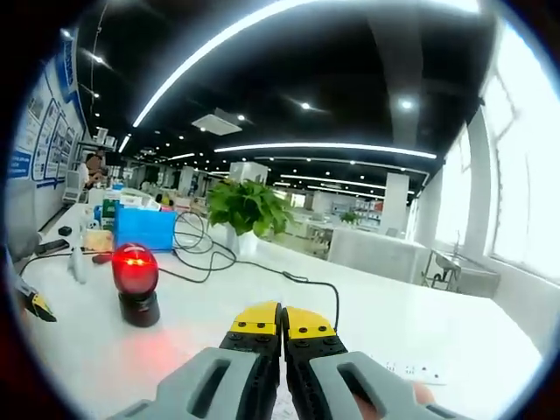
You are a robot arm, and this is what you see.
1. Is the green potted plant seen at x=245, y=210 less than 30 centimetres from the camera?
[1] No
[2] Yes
1
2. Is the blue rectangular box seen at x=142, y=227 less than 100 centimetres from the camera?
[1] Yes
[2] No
1
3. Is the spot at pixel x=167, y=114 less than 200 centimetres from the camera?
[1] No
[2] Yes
1
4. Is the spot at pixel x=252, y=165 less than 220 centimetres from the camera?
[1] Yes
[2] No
2
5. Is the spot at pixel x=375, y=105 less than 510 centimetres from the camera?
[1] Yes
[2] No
1
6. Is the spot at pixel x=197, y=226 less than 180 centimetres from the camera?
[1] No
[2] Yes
2
